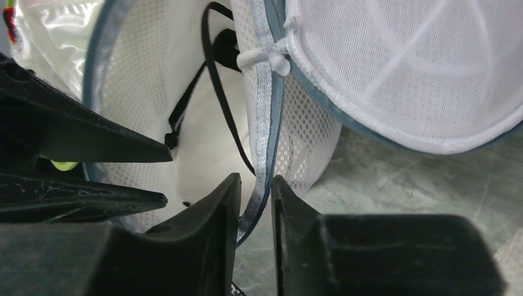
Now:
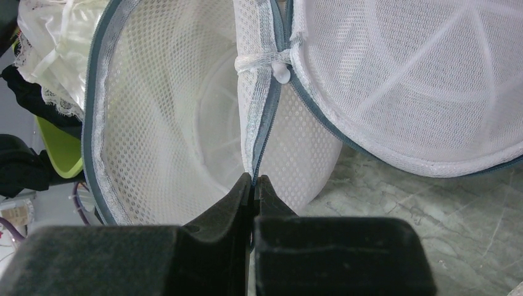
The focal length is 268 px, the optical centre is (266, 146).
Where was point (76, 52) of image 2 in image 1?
[71, 45]
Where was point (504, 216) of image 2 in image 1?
[490, 182]
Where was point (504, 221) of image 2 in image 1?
[490, 187]
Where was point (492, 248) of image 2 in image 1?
[480, 215]
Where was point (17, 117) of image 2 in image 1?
hidden
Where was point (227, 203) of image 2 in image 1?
on the gripper
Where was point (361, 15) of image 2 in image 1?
out of view
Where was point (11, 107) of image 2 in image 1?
hidden
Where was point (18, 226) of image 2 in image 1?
hidden
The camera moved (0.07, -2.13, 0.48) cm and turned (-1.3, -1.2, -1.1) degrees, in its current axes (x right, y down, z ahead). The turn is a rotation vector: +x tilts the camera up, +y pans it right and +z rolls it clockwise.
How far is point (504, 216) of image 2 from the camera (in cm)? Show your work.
In image 1: (490, 182)
Lens distortion: small
Without the rotation = (490, 182) rotated by (1.3, 1.2, 1.1) degrees = (498, 181)
Parallax in y = 181 - 216 = -35 px
Pixels from centre = 181 - 146 = 35 px
Depth = (focal length * move down - pixels from centre * move ahead) / parallax = (268 * (-2.13) - 35 * 0.48) / (-35) = (-570.84 - 16.8) / (-35) = -587.64 / (-35) = 16.8 cm
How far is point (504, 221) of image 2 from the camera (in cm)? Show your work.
In image 1: (490, 187)
Lens distortion: small
Without the rotation = (490, 187) rotated by (1.3, 1.2, 1.1) degrees = (498, 186)
Parallax in y = 186 - 221 = -35 px
Pixels from centre = 186 - 146 = 40 px
Depth = (focal length * move down - pixels from centre * move ahead) / parallax = (268 * (-2.13) - 40 * 0.48) / (-35) = (-570.84 - 19.2) / (-35) = -590.04 / (-35) = 16.9 cm
